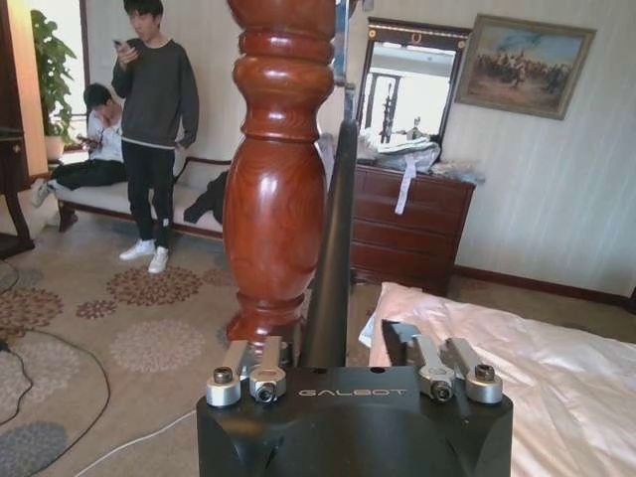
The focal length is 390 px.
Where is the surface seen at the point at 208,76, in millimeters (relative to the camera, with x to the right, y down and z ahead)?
(-939, -1408, 3260)

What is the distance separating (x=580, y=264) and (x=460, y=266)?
97.1 cm

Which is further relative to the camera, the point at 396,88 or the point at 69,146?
the point at 69,146

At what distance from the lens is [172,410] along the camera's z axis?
1.618m

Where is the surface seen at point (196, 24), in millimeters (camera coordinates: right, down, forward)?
(-1006, -1783, 3146)

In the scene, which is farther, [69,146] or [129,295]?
[69,146]

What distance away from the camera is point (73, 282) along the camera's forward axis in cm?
243.2

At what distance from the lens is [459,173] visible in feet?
8.996

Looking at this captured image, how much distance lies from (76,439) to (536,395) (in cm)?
156.6

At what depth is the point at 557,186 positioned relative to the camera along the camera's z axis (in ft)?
10.148

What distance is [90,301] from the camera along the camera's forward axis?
2.273m

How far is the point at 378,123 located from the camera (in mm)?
3123

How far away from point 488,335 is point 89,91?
3.219m

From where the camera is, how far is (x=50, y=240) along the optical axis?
2936 mm

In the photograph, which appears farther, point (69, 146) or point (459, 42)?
point (69, 146)

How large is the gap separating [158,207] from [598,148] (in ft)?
10.814

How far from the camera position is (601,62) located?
2.778 metres
